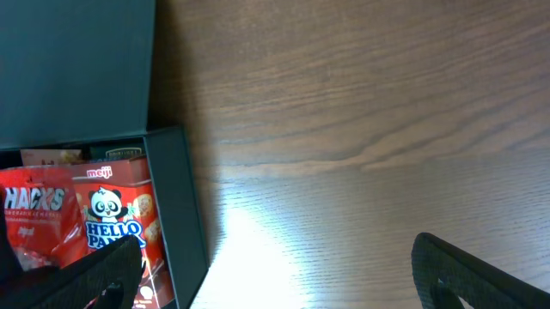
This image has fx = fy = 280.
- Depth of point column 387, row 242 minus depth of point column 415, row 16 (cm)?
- Measured from the camera, point column 387, row 242 sits behind point column 415, row 16 by 4.8 centimeters.
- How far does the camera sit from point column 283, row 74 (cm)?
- From where the picture was taken, point column 283, row 74 is about 28.8 centimeters away.
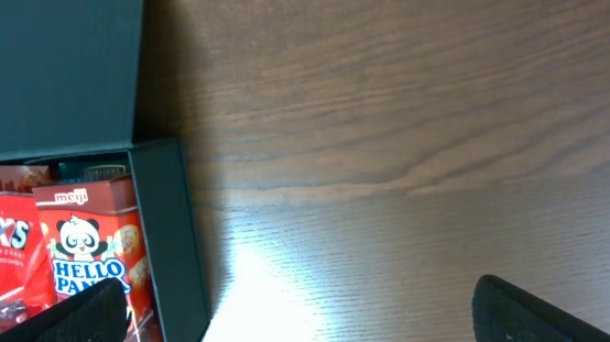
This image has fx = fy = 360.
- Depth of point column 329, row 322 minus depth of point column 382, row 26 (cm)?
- Measured from the camera, point column 329, row 322 sits behind point column 382, row 26 by 5.2 centimeters.
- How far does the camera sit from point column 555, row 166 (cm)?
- From where the picture was taken, point column 555, row 166 is about 29.1 centimeters away.
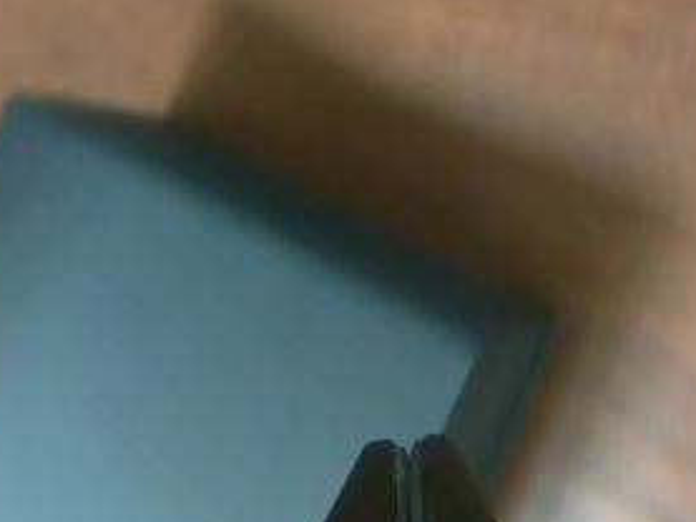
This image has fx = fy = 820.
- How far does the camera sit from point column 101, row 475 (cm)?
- From where the picture was taken, point column 101, row 475 is about 28.2 centimeters away.
